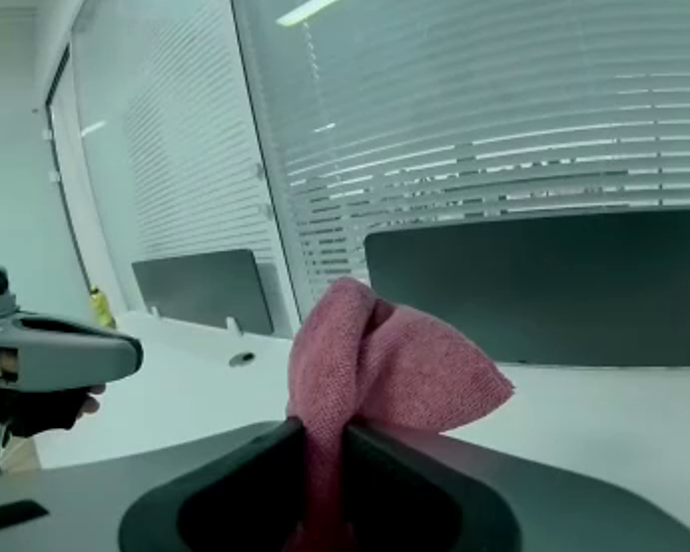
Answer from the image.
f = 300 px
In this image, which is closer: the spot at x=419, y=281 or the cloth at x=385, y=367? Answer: The cloth at x=385, y=367
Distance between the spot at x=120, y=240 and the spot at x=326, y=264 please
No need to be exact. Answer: 114 cm
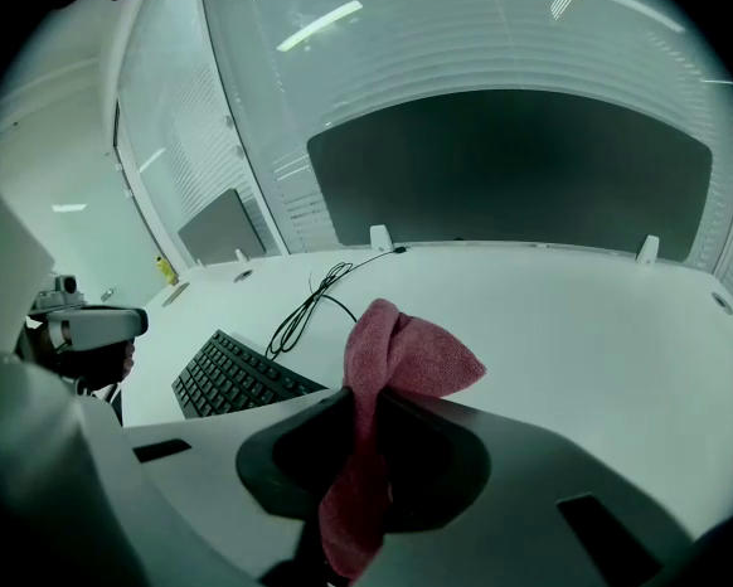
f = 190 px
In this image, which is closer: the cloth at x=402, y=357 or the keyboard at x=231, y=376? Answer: The cloth
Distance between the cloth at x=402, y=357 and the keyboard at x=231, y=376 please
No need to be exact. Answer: 21 cm
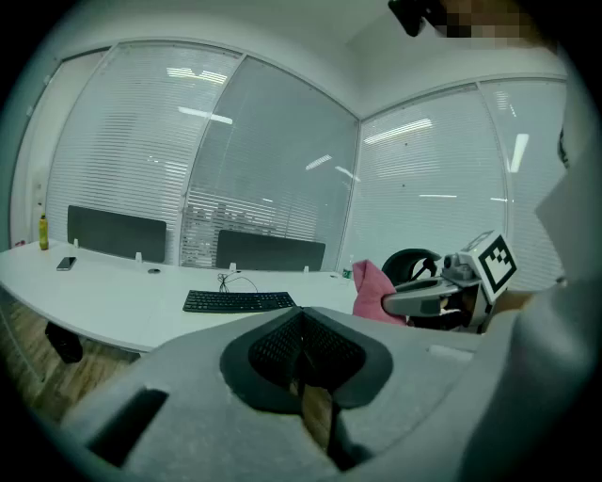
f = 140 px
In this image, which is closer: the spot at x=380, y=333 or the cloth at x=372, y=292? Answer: The spot at x=380, y=333
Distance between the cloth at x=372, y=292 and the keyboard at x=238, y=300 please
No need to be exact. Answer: 51 cm
